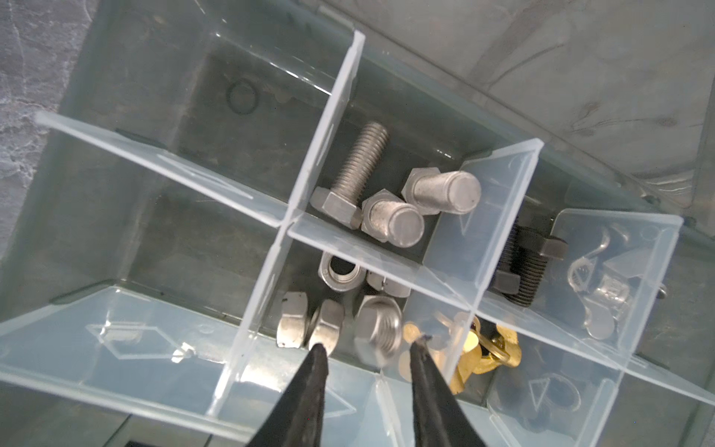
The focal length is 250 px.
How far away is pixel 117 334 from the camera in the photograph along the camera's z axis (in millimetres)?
95

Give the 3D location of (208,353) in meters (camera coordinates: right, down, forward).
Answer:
(-0.066, 0.054, 0.105)

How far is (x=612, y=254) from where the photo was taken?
0.394ft

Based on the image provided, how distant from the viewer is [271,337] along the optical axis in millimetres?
133

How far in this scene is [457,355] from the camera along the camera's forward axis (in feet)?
0.30

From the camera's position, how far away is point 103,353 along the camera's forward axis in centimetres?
8.6

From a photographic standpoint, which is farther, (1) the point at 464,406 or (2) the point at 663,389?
(2) the point at 663,389

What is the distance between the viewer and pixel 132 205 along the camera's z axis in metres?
0.12

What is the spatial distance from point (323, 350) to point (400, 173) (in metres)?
0.09

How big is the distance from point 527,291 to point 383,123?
0.382 ft

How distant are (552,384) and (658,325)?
121 millimetres

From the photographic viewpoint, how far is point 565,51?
6.04 inches

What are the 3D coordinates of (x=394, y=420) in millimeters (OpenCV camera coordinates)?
(12, 85, 111)

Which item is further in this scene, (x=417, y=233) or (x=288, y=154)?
(x=288, y=154)

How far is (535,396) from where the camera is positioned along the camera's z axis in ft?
0.43

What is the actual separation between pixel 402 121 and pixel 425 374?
0.11 metres

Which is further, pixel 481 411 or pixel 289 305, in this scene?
pixel 481 411

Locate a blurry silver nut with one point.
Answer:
[377, 329]
